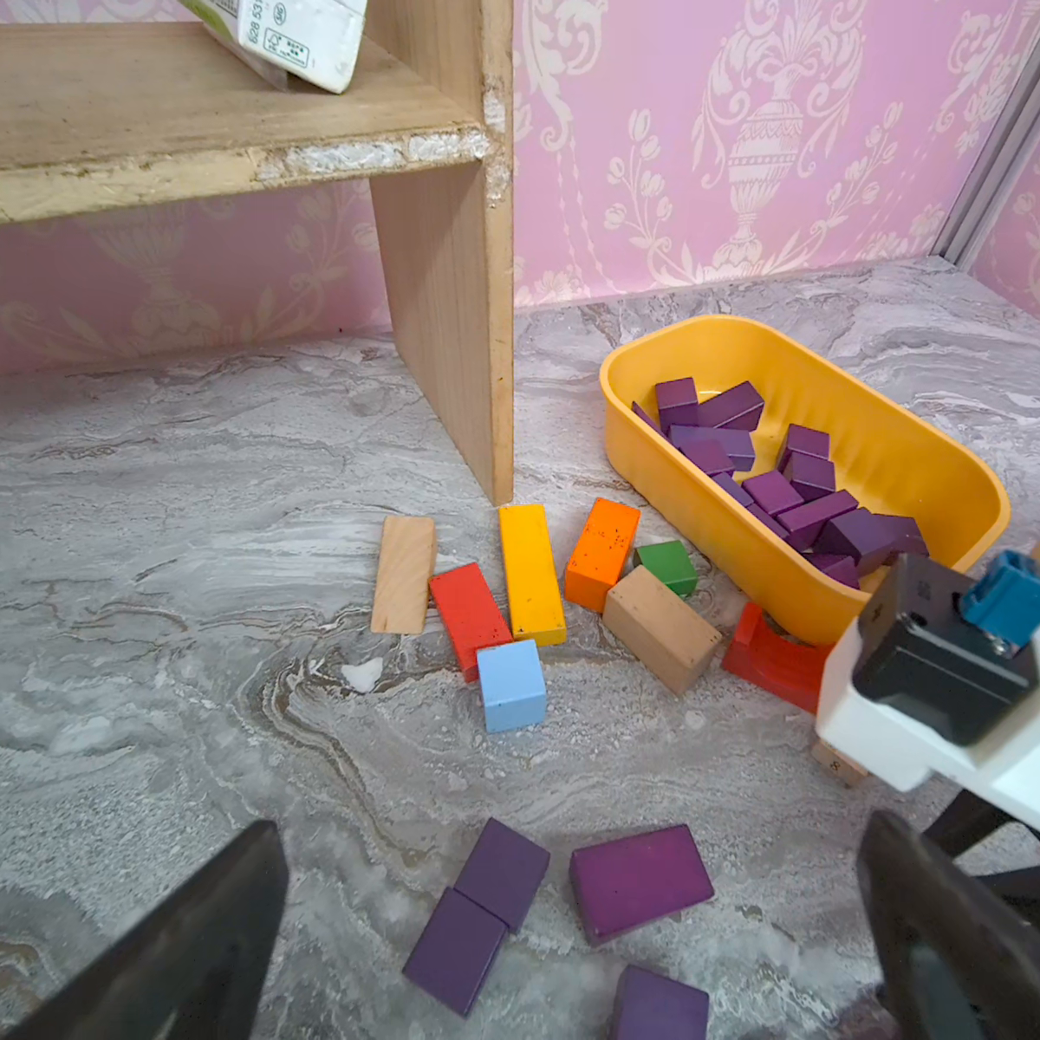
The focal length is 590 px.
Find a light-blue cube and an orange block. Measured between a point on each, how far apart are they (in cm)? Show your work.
Light-blue cube: at (509, 666), depth ≈ 28.8 cm
Orange block: at (613, 522), depth ≈ 35.5 cm
Offset across the image ≈ 8.6 cm
Depth offset = 35.5 − 28.8 = 6.7 cm
Straight-line distance = √(offset across the image² + depth offset²) = √(8.6² + 6.7²) = 10.9 cm
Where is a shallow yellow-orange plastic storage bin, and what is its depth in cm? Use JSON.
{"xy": [907, 471], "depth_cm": 39.8}
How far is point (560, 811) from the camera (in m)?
0.275
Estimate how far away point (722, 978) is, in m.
0.238
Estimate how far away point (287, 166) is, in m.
0.213
